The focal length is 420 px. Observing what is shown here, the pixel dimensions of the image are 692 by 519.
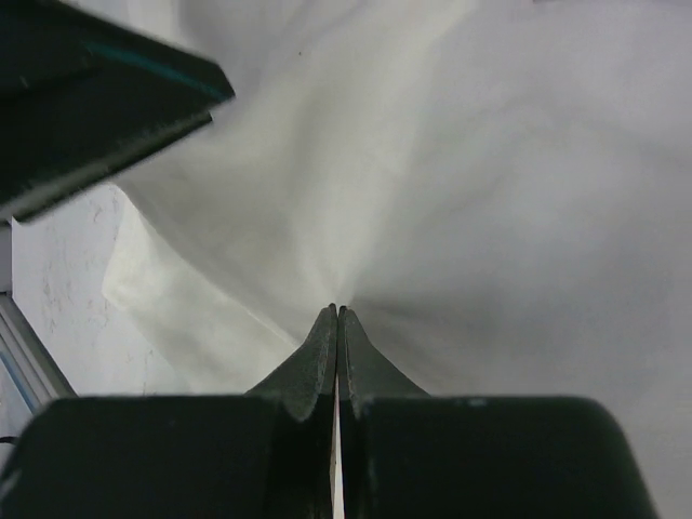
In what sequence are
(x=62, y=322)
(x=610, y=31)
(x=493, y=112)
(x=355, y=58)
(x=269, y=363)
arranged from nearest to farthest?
(x=610, y=31) < (x=493, y=112) < (x=355, y=58) < (x=269, y=363) < (x=62, y=322)

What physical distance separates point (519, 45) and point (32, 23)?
0.421 feet

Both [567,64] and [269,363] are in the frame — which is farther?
[269,363]

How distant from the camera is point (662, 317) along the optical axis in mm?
103

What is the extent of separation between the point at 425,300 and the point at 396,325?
0.01 meters

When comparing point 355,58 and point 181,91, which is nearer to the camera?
point 181,91

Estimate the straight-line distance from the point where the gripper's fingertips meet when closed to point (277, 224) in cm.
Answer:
5.7

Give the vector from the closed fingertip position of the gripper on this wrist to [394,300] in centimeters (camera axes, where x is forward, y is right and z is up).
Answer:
(0.1, 2.0, 0.7)

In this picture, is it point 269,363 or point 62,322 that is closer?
point 269,363

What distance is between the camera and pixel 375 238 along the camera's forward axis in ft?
0.50

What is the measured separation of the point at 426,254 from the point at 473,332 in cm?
2.9

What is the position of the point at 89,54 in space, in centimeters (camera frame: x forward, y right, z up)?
(11.3, -6.9, 5.6)

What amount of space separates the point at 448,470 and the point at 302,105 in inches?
6.29

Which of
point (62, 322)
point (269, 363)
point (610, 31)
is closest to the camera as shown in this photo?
point (610, 31)

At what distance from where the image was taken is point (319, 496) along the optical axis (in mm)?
65

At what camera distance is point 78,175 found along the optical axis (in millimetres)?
143

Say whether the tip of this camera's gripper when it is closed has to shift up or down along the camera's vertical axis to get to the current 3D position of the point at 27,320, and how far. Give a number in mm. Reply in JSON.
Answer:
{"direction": "down", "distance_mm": 42}

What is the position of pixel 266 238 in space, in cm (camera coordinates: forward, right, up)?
(18.8, -3.4, 1.0)

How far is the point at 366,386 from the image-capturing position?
3.20 inches

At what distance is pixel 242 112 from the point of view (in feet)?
0.62

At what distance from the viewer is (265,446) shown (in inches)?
1.28

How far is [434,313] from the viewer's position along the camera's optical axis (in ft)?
0.47

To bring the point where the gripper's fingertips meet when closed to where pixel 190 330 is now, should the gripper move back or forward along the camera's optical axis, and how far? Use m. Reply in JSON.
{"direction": "forward", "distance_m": 0.083}

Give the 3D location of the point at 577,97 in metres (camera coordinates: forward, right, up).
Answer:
(0.108, 0.060, 0.042)

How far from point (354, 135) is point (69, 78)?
0.09 meters

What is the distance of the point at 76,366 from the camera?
358 millimetres

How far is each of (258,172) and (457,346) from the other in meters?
0.11
